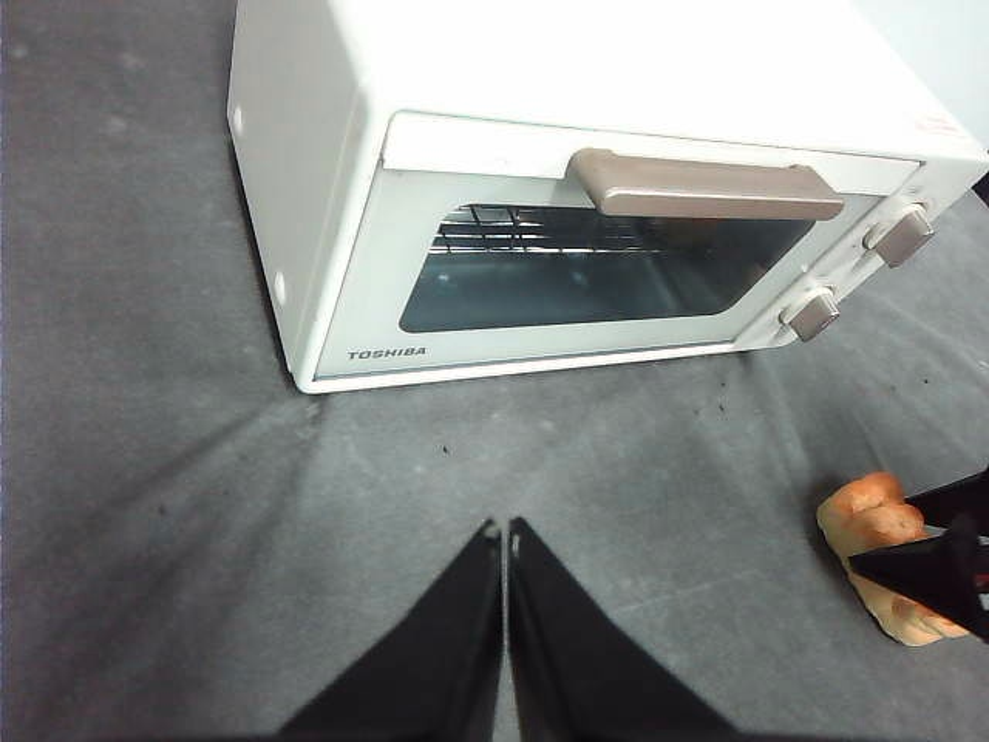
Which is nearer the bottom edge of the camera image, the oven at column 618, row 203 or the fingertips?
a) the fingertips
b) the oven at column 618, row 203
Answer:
a
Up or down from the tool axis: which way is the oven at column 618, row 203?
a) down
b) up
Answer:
b
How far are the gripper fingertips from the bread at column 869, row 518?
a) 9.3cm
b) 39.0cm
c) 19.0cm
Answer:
b
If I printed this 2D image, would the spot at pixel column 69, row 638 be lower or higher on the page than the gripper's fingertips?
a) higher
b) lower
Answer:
b
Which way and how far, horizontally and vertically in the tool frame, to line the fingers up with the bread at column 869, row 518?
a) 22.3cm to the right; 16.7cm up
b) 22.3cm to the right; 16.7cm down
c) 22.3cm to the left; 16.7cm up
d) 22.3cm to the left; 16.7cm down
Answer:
b
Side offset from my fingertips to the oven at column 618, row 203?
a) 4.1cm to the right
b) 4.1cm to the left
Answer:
a
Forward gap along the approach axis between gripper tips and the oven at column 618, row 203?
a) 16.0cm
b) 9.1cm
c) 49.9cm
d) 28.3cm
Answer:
a
